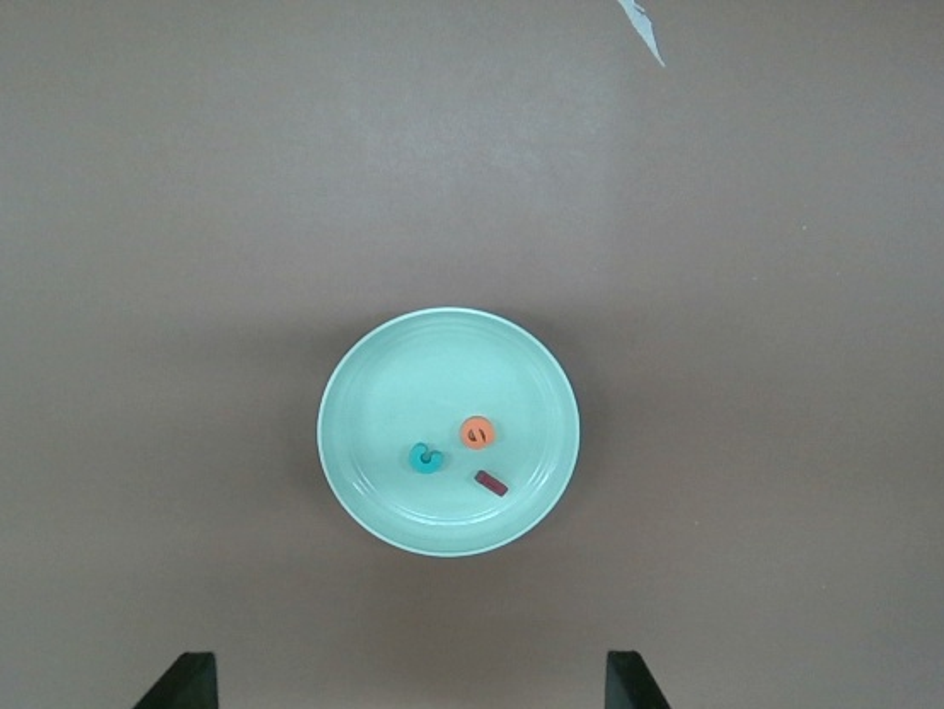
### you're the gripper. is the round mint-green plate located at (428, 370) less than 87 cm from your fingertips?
yep

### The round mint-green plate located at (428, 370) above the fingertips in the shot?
yep

